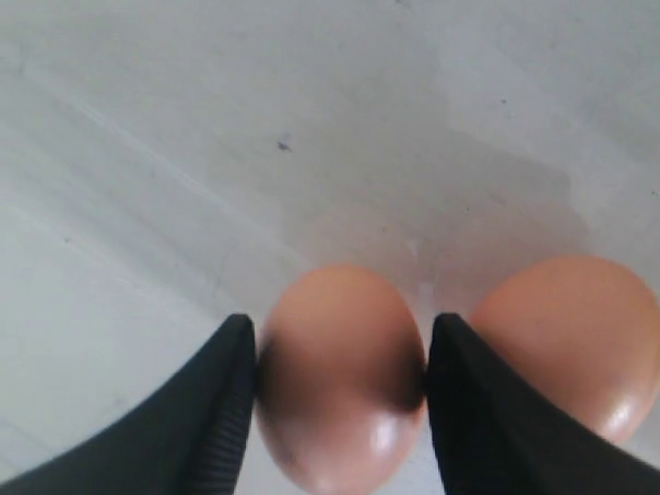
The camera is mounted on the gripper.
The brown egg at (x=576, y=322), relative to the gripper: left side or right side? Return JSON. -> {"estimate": "right"}
